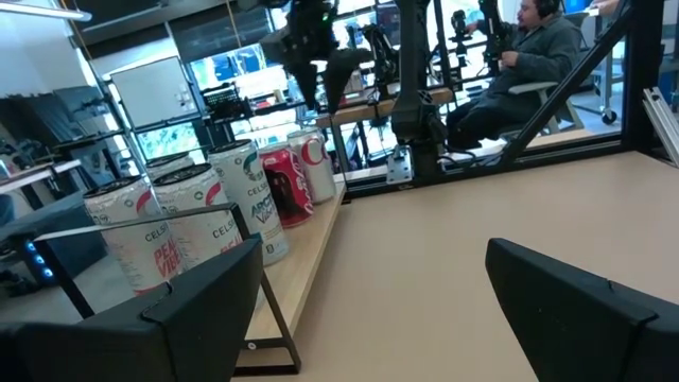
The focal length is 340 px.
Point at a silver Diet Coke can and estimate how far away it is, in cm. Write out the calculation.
Pixel: (305, 139)
Opposite edges: (302, 129), (329, 197)
Size in the image = sqrt((329 - 302)^2 + (197 - 129)^2) = 73 px
Physical size: about 12.2 cm
Distance from the camera = focal length * physical size / size in the image = 340 * 12.2 / 73 = 56.8 cm
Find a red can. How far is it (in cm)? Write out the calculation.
Pixel: (283, 173)
Opposite edges: (275, 145), (299, 223)
Size in the image = sqrt((299 - 275)^2 + (223 - 145)^2) = 82 px
Physical size: about 12.3 cm
Distance from the camera = focal length * physical size / size in the image = 340 * 12.3 / 82 = 51.0 cm
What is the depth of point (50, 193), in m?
3.325
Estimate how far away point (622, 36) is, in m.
0.569
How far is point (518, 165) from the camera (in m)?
0.663
